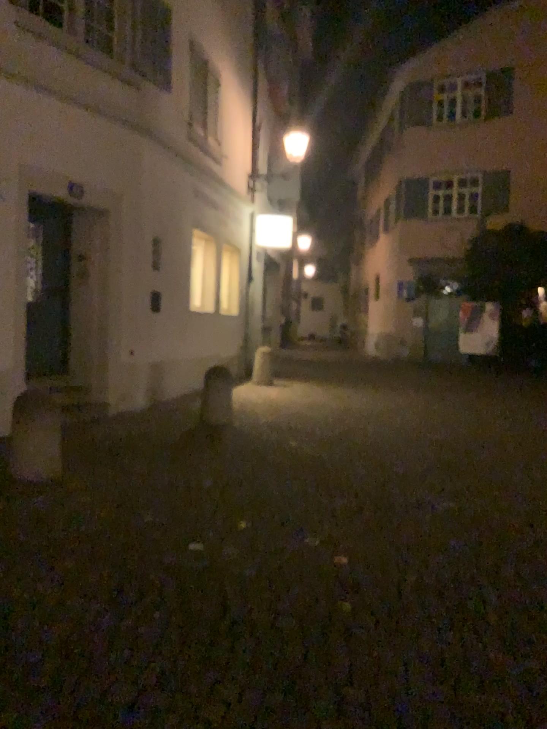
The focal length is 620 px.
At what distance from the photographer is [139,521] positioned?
4031 mm

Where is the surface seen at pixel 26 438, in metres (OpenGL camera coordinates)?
(-1.89, -0.63, -4.75)

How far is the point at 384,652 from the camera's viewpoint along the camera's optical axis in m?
2.70

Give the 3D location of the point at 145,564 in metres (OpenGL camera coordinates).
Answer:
(-0.70, -1.15, -3.42)

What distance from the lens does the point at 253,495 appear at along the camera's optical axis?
471cm

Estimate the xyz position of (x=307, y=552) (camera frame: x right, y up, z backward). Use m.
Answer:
(0.21, -1.18, -3.71)

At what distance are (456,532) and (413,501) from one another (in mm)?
642

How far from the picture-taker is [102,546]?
3.60 m

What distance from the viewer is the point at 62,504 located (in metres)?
4.22

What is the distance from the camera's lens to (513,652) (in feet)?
9.08

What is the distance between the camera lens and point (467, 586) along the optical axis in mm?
3383

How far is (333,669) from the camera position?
2543mm

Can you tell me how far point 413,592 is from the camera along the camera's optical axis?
3.28 m

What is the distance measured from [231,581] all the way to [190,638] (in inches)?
22.6
